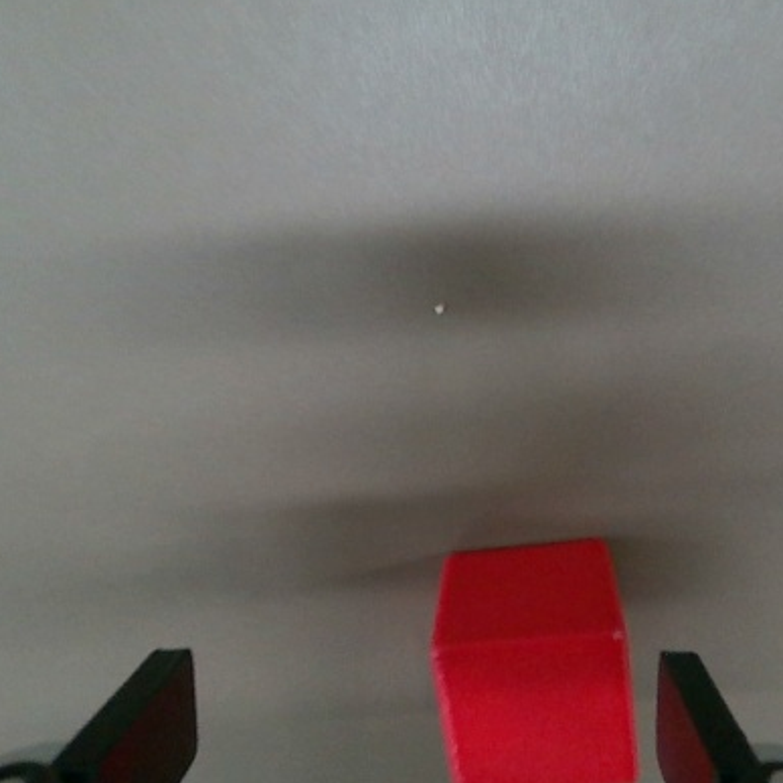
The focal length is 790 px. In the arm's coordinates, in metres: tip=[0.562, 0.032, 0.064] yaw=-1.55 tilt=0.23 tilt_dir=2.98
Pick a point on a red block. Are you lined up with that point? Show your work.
Red block: at (527, 646)
Going straight down, the gripper lands at: (452, 505)
Gap right in the image ≈ 0.021 m
Gap up in the image ≈ -0.015 m
Image right, in the arm's axes = (cos(yaw), sin(yaw)) = (cos(-1.55), sin(-1.55)) = (0.021, -1.000)
Image up, in the arm's axes = (-sin(yaw), cos(yaw)) = (1.000, 0.021)
Move = gap right × image right + gap up × image up = 0.021 × (0.021, -1.000) + (-0.015) × (1.000, 0.021) = (-0.015, -0.021) m
Goal = tip + move = (0.562, 0.032) + (-0.015, -0.021) = (0.547, 0.011) m
Length of the move = √((-0.015)² + (-0.021)²) = 0.026 m
Lined up (within 0.02 m)? 0.026 ≥ 0.02, so no
